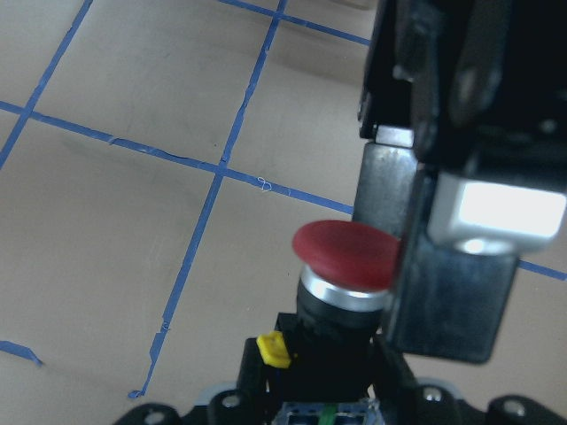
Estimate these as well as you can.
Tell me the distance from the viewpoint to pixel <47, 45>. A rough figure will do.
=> 507 mm
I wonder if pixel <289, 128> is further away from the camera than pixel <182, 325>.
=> yes
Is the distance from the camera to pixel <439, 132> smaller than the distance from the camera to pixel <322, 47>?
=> yes
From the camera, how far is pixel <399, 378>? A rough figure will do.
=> 124 mm
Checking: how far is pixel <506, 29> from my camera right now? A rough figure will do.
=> 64 mm
